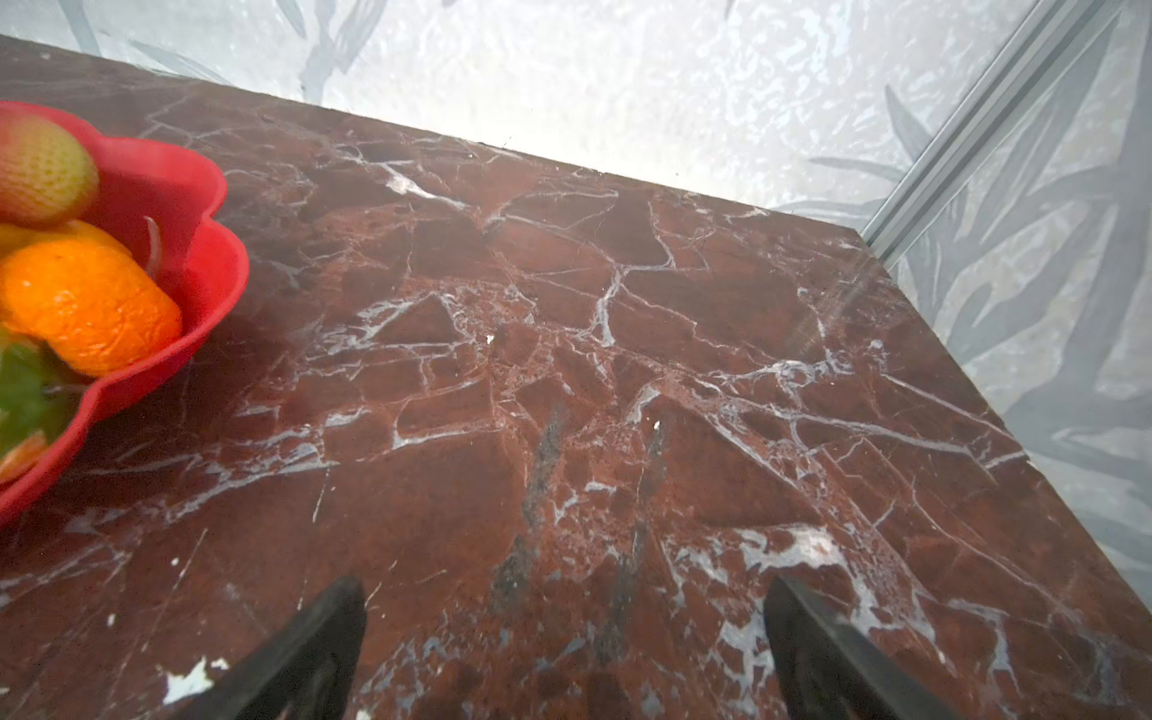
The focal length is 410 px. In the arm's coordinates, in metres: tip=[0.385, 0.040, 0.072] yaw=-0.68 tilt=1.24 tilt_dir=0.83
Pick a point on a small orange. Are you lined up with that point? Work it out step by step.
Small orange: at (87, 305)
Spot straight below the gripper: (524, 657)
Gap right in the image ~ -0.164 m
Gap up in the image ~ 0.086 m
Image right, in the arm's axes = (cos(yaw), sin(yaw)) = (cos(-0.68), sin(-0.68)) = (0.778, -0.629)
Image up, in the arm's axes = (-sin(yaw), cos(yaw)) = (0.629, 0.778)
Move = gap right * image right + gap up * image up = -0.164 * (0.778, -0.629) + 0.086 * (0.629, 0.778) = (-0.073, 0.170) m
Target = tip + move = (0.385, 0.040) + (-0.073, 0.170) = (0.312, 0.210) m
Distance to move = sqrt((-0.073)**2 + 0.170**2) = 0.185 m
Lined up (within 0.02 m)? 0.185 >= 0.02, so no
